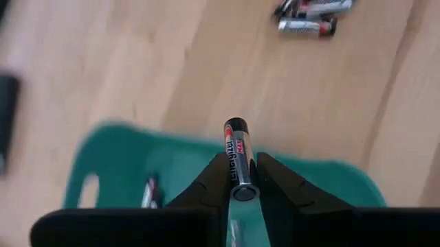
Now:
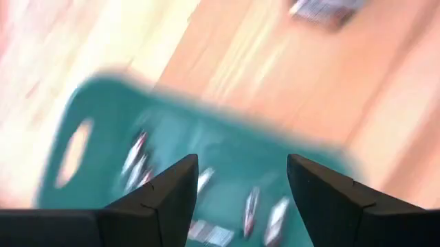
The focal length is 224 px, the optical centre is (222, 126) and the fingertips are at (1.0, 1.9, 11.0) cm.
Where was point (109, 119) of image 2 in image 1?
[118, 168]
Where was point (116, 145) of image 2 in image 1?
[129, 193]
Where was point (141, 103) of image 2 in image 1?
[147, 146]
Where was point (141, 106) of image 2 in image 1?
[147, 149]
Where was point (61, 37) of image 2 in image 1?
[77, 99]
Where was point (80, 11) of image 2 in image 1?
[91, 72]
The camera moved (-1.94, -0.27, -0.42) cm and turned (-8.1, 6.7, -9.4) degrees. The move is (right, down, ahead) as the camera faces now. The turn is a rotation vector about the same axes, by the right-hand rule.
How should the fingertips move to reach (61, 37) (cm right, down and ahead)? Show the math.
Same point in image 1: (77, 99)
Lens distortion: small
With the camera's turn undone = (77, 99) rotated by (8.1, -6.7, 9.4) degrees = (40, 33)
Disparity in x = 40 − 61 = -21 px
Pixels from centre = 40 − 222 = -182 px
Depth = (focal length × move right − pixels from centre × move ahead) / disparity = (224 × (-1.94) − (-182) × (-0.42)) / (-21) = (-434.56 − 76.44) / (-21) = -511 / (-21) = 24.3 cm
Right of the camera ≈ -17.7 cm
Down from the camera ≈ -9.8 cm
From the fingertips = (right, down, depth) − fingertips = (-17.7, -9.8, 24.3) − (1.0, 1.9, 11.0) = (-18.7, -11.7, 13.3) cm
Between the fingers? no
